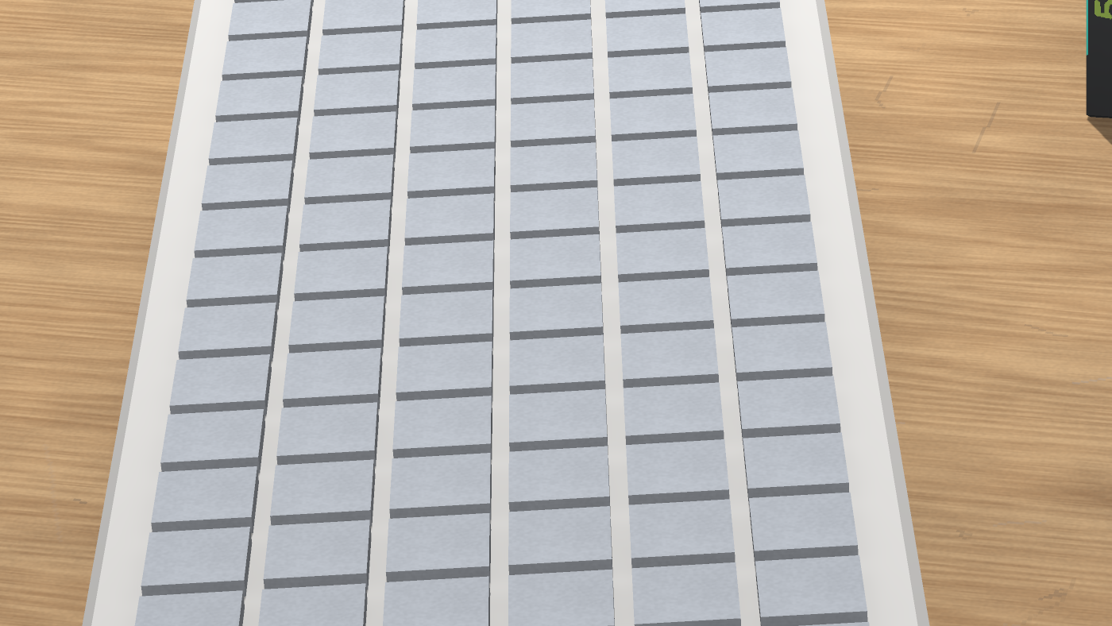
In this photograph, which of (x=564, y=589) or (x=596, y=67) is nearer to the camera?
(x=564, y=589)

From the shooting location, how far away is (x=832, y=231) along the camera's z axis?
71.7cm

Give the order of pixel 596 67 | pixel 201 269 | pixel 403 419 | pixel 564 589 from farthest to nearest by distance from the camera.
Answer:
pixel 596 67, pixel 201 269, pixel 403 419, pixel 564 589

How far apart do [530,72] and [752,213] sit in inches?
3.05

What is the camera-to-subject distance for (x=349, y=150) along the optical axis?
752mm

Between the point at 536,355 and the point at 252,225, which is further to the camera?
the point at 252,225

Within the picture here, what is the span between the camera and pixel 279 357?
688 millimetres

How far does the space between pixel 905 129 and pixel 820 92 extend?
0.024 meters

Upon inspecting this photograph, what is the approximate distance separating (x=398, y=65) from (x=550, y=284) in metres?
0.099

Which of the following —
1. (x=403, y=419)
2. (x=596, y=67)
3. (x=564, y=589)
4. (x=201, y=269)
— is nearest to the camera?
(x=564, y=589)

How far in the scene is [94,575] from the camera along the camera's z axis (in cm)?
63.0

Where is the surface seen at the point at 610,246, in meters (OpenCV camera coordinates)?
(0.010, -0.012, 0.717)

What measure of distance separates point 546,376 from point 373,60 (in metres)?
0.137

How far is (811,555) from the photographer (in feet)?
2.024

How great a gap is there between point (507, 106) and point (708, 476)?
154 millimetres

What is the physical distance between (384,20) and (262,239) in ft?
0.318

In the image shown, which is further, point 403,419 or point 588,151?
point 588,151

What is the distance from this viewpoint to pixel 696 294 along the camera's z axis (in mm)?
692

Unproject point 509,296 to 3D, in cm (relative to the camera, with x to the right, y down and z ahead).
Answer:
(-0.8, -0.3, 70.2)

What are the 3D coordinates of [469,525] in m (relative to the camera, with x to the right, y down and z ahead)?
(-0.014, 0.033, 0.628)

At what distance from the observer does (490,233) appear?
2.356 feet

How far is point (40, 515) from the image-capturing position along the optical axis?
2.208 ft

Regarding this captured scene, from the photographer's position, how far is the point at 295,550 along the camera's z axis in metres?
0.625
